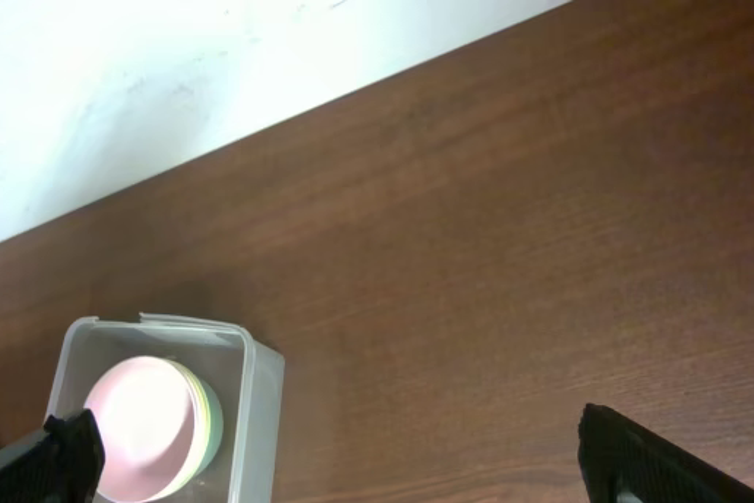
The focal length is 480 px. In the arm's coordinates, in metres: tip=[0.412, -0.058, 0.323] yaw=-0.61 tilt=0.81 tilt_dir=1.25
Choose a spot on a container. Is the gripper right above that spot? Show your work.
Container: at (231, 502)
Spot straight below the gripper: (444, 429)
Gap right in the image ≈ -0.155 m
Gap up in the image ≈ -0.052 m
Image right, in the arm's axes = (cos(yaw), sin(yaw)) = (cos(-0.61), sin(-0.61)) = (0.820, -0.573)
Image up, in the arm's axes = (-sin(yaw), cos(yaw)) = (0.573, 0.820)
Move = gap right × image right + gap up × image up = -0.155 × (0.820, -0.573) + (-0.052) × (0.573, 0.820) = (-0.157, 0.046) m
New position = tip + move = (0.412, -0.058) + (-0.157, 0.046) = (0.255, -0.012) m
Length of the move = √((-0.157)² + 0.046²) = 0.164 m
Lined up (within 0.02 m)? 0.164 ≥ 0.02, so no
